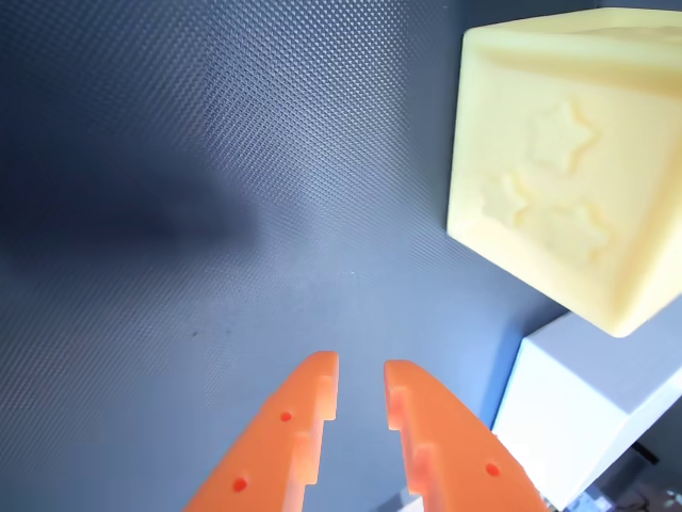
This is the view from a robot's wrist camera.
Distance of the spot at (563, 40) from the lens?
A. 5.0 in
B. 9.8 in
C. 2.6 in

A

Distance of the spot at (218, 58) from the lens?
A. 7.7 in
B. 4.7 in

B

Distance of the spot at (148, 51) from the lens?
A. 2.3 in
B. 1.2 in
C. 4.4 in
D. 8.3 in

C

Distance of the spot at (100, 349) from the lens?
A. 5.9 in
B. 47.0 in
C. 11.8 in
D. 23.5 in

A

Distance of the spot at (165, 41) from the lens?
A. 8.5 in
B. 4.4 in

B

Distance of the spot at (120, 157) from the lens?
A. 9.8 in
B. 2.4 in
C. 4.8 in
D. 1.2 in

C

